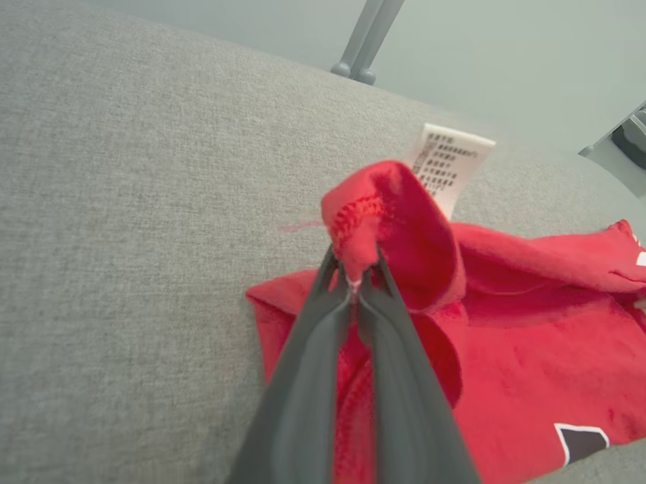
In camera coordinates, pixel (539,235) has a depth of 25.8 centimeters.
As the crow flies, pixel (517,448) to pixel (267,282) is 13.5 centimeters.
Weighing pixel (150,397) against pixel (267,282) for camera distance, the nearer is pixel (150,397).
